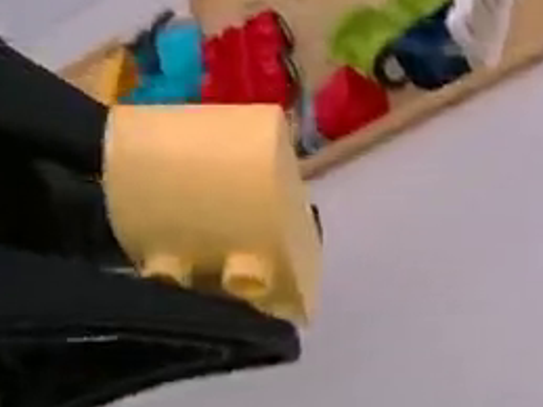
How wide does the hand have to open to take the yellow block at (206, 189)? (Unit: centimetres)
3.7 centimetres
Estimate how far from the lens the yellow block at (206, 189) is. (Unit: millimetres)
145 millimetres
